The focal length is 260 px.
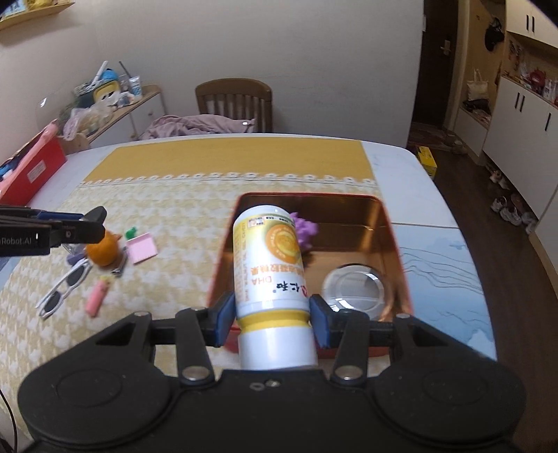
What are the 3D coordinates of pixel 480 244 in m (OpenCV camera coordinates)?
(1.282, 0.040, 1.237)

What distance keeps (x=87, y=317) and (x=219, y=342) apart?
0.297 meters

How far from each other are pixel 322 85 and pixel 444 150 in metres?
1.776

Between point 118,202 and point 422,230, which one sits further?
point 118,202

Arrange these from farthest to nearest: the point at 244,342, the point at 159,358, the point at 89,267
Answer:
the point at 89,267, the point at 159,358, the point at 244,342

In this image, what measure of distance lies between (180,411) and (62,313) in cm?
37.5

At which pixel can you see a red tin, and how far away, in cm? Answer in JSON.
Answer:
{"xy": [392, 240], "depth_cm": 25.8}

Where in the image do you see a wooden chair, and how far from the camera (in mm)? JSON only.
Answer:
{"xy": [234, 101], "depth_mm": 1108}

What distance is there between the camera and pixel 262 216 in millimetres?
152

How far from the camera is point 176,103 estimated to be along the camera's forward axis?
45.73 inches

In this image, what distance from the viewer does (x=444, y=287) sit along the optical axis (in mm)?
280

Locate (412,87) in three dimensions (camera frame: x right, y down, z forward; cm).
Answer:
(67.0, -72.8, 96.6)

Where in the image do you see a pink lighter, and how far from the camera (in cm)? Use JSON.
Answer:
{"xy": [98, 296], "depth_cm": 28.6}

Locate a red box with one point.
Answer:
(31,167)

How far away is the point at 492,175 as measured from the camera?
65.67 inches

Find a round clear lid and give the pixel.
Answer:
(352, 291)

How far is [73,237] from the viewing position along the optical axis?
0.141m

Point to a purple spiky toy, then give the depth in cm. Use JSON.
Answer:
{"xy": [306, 228], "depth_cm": 30.0}

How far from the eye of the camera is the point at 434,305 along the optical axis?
0.266 m

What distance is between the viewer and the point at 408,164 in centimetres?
48.1

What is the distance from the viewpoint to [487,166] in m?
1.822

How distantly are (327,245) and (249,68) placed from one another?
1060mm

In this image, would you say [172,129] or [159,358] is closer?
[159,358]
